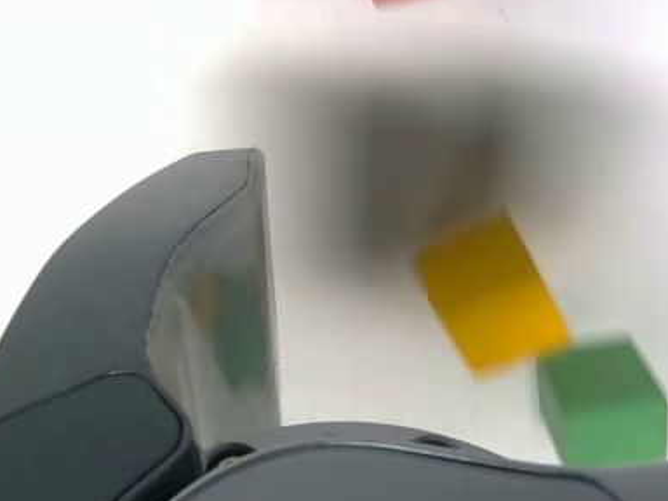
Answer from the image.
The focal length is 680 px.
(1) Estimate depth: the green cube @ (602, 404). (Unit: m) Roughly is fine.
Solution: ~0.27 m.
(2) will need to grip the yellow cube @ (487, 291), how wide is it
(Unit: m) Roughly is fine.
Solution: ~0.04 m.
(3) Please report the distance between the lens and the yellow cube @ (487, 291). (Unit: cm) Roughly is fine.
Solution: ~26 cm.
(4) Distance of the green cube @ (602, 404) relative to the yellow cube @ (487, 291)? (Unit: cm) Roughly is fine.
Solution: ~7 cm.
